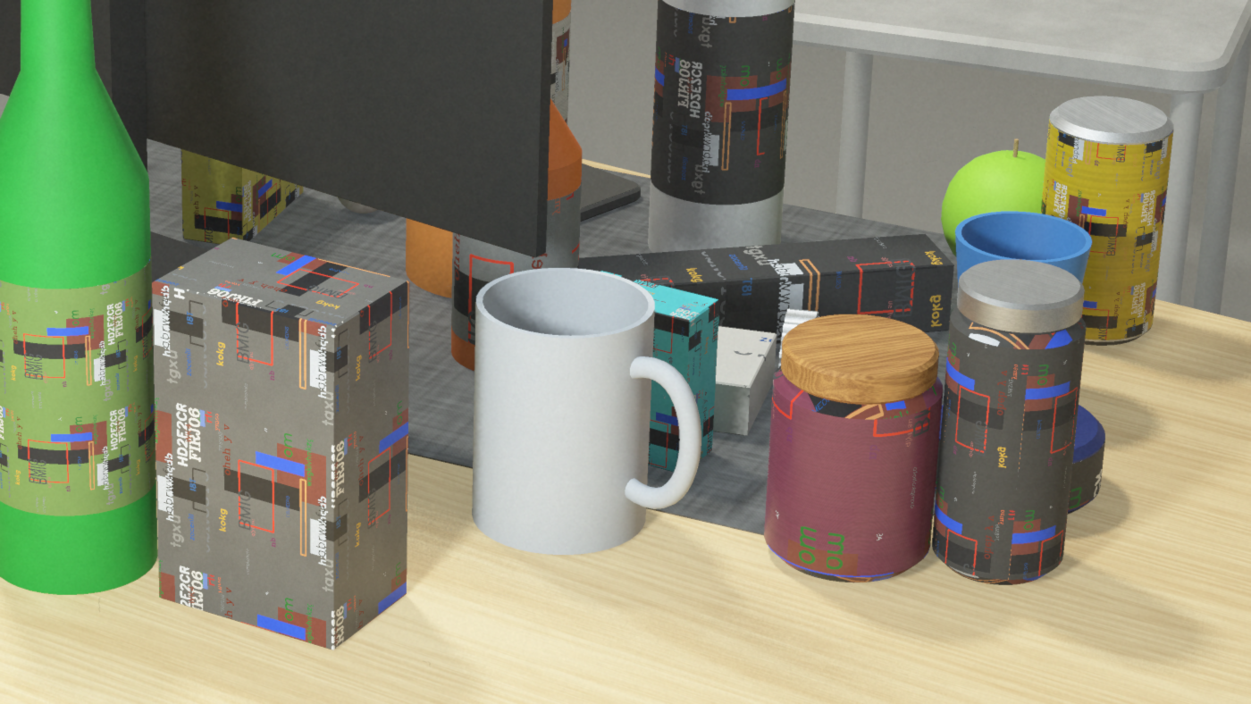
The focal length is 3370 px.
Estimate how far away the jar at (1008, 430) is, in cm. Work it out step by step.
Real size ≈ 15.0 cm
Opposite edges: (996, 584), (1023, 260)
Size in pixels = √((1023 - 996)² + (584 - 260)²) = 325 px
Distance = focal length · real size / size in pixels = 3370 · 15.0 / 325 = 155.5 cm
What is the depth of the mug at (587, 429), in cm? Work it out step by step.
Real size ≈ 13.6 cm
Opposite edges: (585, 553), (590, 270)
Size in pixels = √((590 - 585)² + (553 - 270)²) = 283 px
Distance = focal length · real size / size in pixels = 3370 · 13.6 / 283 = 162.0 cm
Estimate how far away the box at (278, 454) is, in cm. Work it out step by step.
Real size ≈ 16.9 cm
Opposite edges: (277, 633), (281, 250)
Size in pixels = √((281 - 277)² + (633 - 250)²) = 383 px
Distance = focal length · real size / size in pixels = 3370 · 16.9 / 383 = 148.7 cm
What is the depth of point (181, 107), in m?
1.722
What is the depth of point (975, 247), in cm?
170.9
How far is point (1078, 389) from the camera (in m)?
1.536
